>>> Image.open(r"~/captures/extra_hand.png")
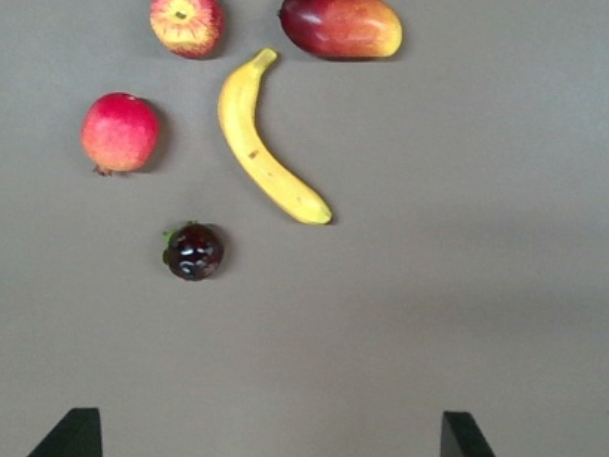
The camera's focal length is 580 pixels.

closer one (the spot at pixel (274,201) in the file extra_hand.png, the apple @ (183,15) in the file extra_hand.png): apple @ (183,15) in the file extra_hand.png
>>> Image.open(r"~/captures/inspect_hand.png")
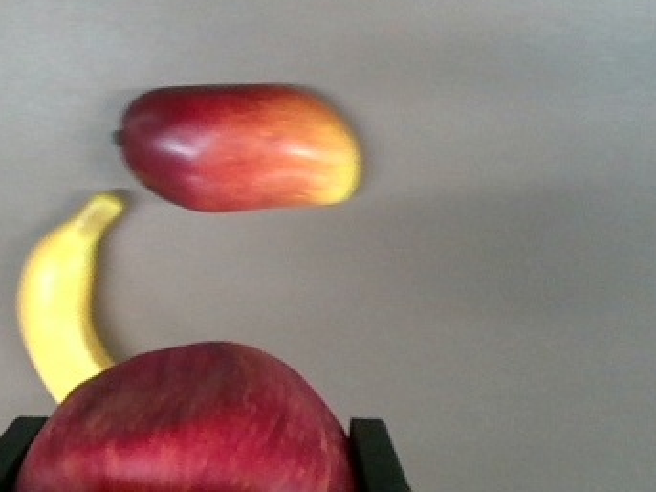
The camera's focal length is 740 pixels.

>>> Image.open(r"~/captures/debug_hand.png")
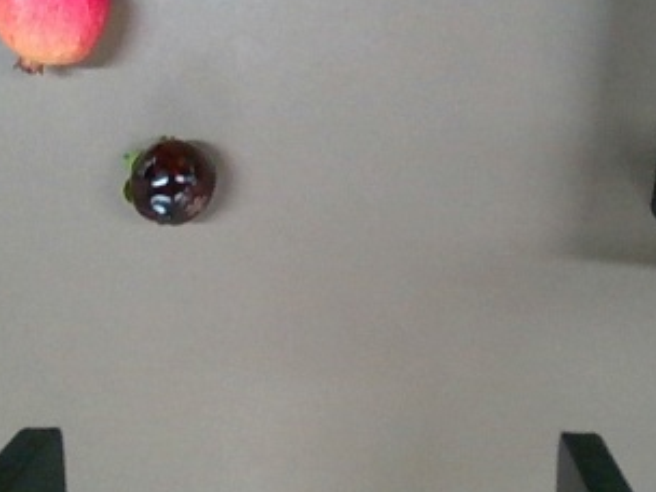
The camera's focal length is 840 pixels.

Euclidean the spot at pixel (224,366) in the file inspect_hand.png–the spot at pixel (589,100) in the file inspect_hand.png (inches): 13.0
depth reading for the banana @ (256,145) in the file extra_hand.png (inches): 23.3
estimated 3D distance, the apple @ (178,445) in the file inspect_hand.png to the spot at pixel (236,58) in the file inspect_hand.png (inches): 11.8
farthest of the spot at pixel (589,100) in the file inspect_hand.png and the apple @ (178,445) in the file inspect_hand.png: spot at pixel (589,100) in the file inspect_hand.png
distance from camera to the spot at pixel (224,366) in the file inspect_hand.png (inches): 5.7
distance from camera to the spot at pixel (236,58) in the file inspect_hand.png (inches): 15.4
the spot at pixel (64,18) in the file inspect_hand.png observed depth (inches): 14.8
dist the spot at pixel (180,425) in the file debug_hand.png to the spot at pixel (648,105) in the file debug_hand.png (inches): 17.1
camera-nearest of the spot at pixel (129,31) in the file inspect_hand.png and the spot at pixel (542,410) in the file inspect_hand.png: spot at pixel (129,31) in the file inspect_hand.png
